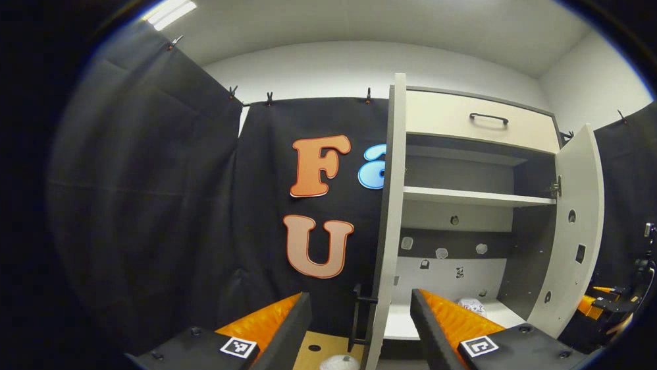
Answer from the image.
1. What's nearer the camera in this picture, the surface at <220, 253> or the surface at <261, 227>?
surface at <220, 253>
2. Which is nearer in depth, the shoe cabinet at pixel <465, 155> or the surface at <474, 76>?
shoe cabinet at pixel <465, 155>
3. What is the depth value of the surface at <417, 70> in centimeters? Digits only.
166.7
